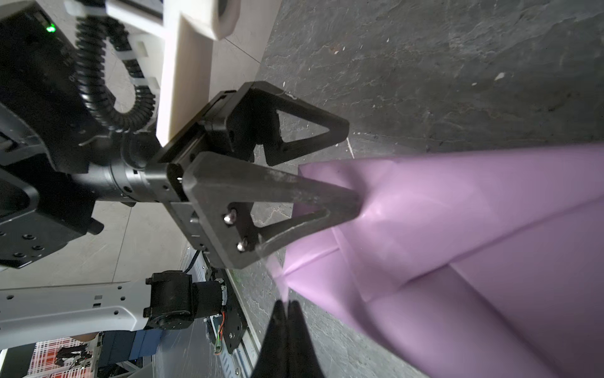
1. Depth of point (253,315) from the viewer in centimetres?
approximately 37.2 centimeters
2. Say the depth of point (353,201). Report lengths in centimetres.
approximately 10.1 centimeters
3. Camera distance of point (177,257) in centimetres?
approximately 70.4 centimeters
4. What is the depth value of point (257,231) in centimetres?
approximately 12.3 centimeters
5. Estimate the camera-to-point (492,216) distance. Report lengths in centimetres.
approximately 6.9 centimeters
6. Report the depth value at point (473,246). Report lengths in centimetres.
approximately 7.2 centimeters
